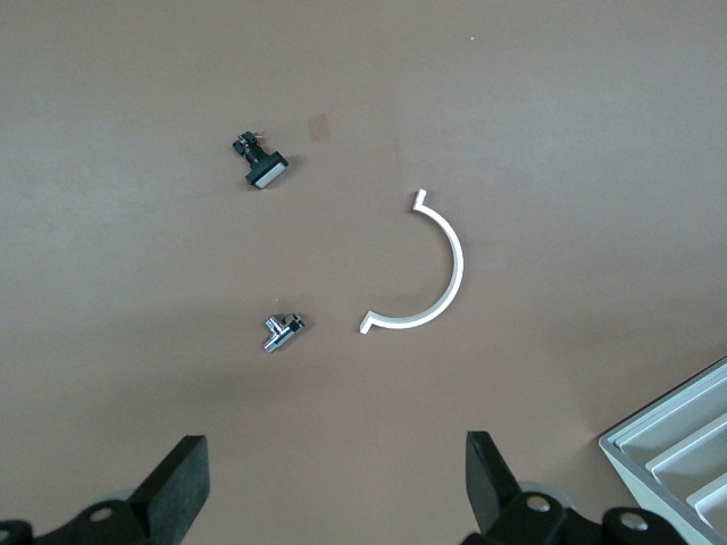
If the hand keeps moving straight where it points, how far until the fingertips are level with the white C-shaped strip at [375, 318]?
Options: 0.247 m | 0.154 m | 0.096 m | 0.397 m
0.397 m

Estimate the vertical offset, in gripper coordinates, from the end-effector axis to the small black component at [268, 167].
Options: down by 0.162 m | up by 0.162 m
up by 0.162 m

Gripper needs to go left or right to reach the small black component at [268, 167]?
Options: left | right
left

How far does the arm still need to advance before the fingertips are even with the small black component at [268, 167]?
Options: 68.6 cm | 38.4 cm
38.4 cm

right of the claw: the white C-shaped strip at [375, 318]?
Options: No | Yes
Yes

